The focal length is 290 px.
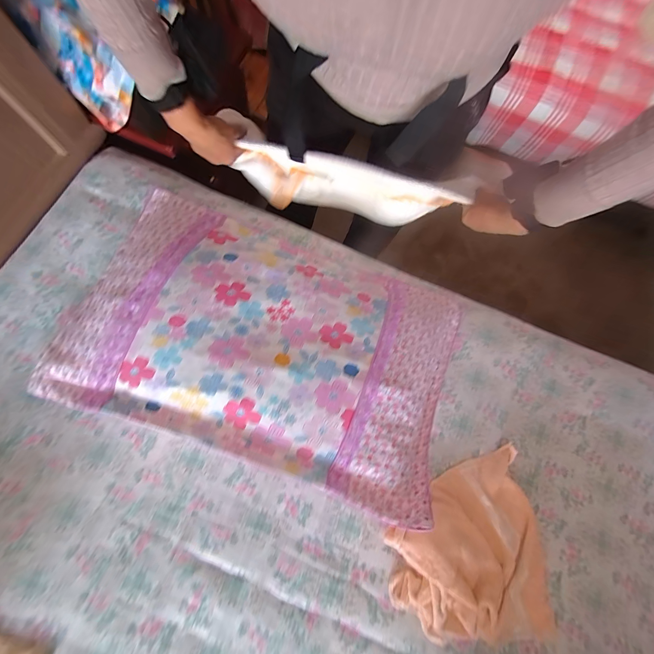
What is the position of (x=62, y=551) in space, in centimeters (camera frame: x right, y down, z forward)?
(-42.6, 36.2, 47.3)

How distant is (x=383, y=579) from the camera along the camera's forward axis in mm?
503

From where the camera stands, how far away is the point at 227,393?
46.6 centimetres

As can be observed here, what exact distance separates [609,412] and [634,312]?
1.244 metres

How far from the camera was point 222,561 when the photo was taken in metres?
0.483

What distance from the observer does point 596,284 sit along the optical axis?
1430mm

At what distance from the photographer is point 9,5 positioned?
50.6cm

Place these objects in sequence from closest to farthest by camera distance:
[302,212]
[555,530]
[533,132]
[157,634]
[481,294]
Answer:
[157,634] < [555,530] < [302,212] < [533,132] < [481,294]

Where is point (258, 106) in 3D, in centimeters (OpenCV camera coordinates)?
(-23.7, -75.9, 100.8)

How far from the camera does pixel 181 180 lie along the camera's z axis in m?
0.685

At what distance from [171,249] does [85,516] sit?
479 millimetres

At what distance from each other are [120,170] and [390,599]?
98.7cm

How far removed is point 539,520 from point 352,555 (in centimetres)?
35.2

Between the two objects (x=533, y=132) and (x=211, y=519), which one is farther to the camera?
(x=533, y=132)

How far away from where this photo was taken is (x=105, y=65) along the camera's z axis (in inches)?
21.58

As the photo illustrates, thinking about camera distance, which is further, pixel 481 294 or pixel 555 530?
pixel 481 294

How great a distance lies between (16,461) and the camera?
0.495m

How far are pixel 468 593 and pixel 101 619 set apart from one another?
573mm

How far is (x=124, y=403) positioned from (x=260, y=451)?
23.7cm

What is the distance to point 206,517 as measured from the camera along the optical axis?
1.650 feet

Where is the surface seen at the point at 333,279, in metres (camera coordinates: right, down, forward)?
(0.012, -0.095, 0.580)

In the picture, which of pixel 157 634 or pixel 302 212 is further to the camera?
pixel 302 212

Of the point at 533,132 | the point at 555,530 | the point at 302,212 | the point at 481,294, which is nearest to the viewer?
the point at 555,530
